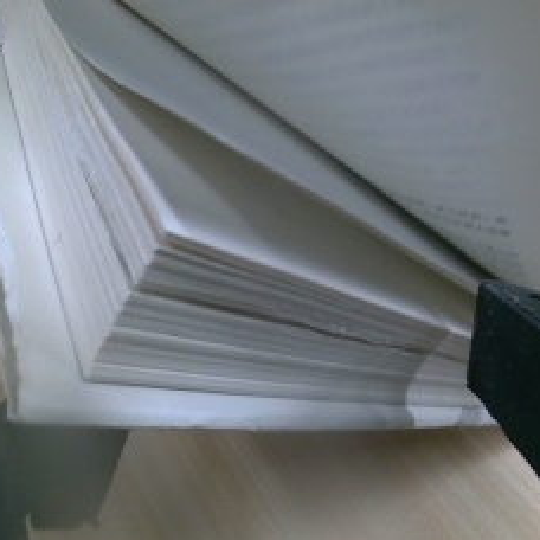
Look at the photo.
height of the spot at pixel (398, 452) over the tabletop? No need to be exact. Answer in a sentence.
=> The spot at pixel (398, 452) is 0 cm above the tabletop.
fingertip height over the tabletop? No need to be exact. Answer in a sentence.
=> The tool tip's height over the tabletop is 8 cm.
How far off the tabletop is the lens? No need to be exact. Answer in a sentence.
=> The lens's height over the tabletop is 17 cm.
